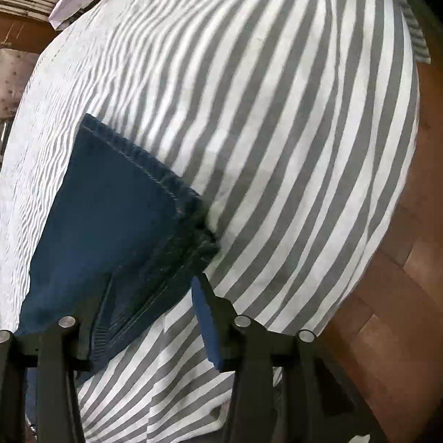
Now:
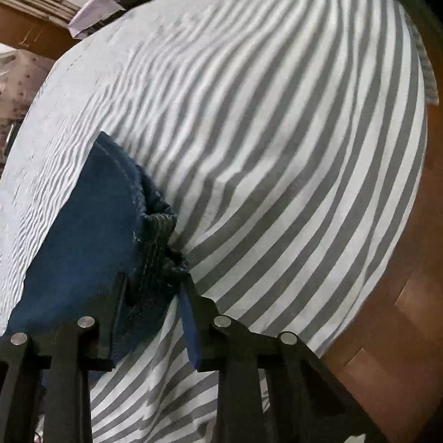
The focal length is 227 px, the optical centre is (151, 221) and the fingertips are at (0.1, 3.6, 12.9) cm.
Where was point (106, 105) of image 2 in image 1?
[90, 88]
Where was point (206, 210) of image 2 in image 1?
[196, 179]
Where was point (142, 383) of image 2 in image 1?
[155, 358]
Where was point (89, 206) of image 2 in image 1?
[84, 189]
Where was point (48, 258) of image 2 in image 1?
[51, 247]
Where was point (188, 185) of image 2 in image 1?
[175, 154]
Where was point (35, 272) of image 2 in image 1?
[40, 262]
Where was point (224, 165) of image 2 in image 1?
[210, 131]
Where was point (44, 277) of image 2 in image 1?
[49, 266]
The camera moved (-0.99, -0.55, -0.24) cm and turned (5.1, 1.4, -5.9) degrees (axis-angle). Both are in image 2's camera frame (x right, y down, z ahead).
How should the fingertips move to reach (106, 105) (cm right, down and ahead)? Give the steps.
Match in image 1: (90, 88)
Lens distortion: too large to triangulate
Depth ≈ 28.2 cm
Right of the camera ≈ -6.3 cm
Down from the camera ≈ -16.2 cm
From the fingertips = (right, down, depth) - fingertips = (-6.3, -16.2, 28.2) - (0.1, 3.6, 12.9) = (-6.4, -19.8, 15.3) cm
Between the fingers? no
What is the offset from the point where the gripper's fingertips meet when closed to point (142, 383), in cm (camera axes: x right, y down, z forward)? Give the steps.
Match in image 1: (155, 358)
Lens distortion: too large to triangulate
Depth ≈ 14.4 cm
Right of the camera ≈ -0.7 cm
Down from the camera ≈ 12.6 cm
From the fingertips = (right, down, depth) - fingertips = (-0.7, 12.6, 14.4) - (0.1, 3.6, 12.9) = (-0.8, 9.0, 1.5) cm
Between the fingers? no
